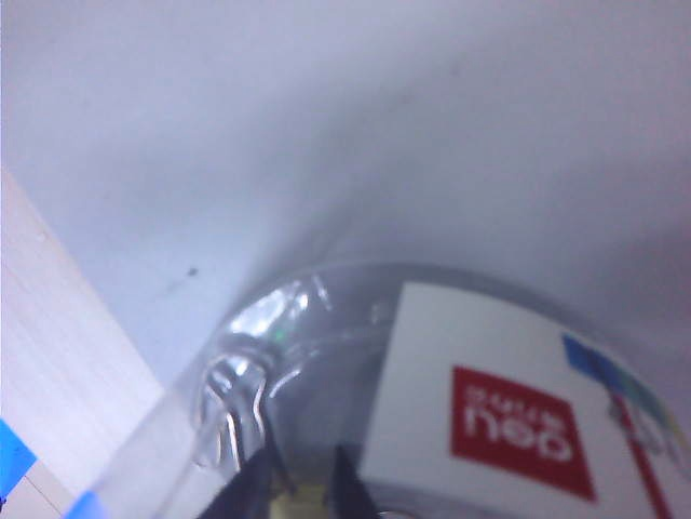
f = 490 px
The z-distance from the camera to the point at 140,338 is 100 millimetres.
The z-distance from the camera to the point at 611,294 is 76 millimetres.
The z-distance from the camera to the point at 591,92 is 65 millimetres.
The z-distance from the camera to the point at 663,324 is 77 millimetres.
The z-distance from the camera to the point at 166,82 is 76 millimetres.
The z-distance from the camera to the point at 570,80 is 65 millimetres.
